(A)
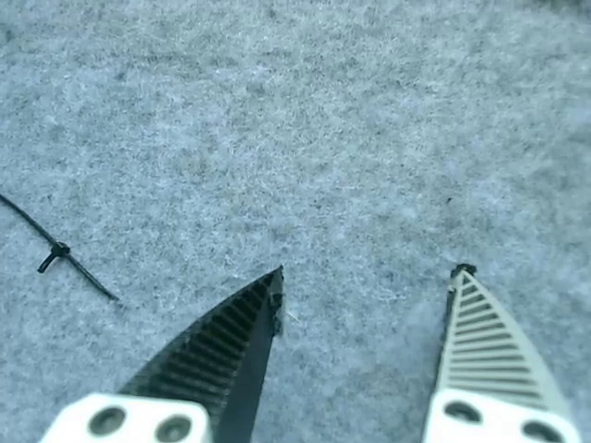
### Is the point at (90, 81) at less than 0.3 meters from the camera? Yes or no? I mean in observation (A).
yes

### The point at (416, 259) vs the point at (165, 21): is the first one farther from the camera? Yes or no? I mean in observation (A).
no

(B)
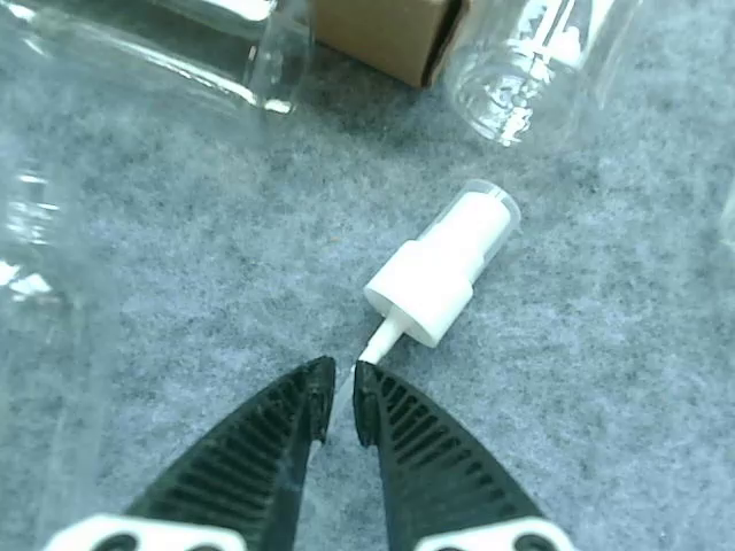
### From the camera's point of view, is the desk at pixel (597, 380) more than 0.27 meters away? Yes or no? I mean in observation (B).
no

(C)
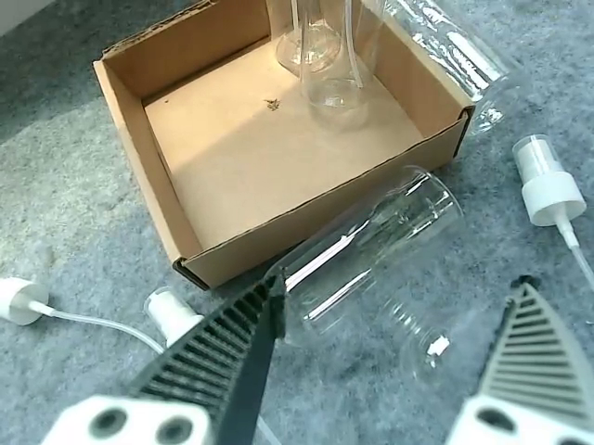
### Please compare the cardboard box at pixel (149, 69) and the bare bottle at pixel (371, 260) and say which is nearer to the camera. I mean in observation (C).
bare bottle

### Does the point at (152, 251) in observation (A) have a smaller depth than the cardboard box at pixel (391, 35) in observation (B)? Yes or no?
no

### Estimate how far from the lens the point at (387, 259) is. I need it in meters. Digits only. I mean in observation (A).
0.139

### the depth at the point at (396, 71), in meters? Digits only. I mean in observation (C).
0.228

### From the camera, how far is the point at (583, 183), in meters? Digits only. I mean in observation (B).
0.149

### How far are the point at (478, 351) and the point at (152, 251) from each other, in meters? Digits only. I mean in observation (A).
0.116

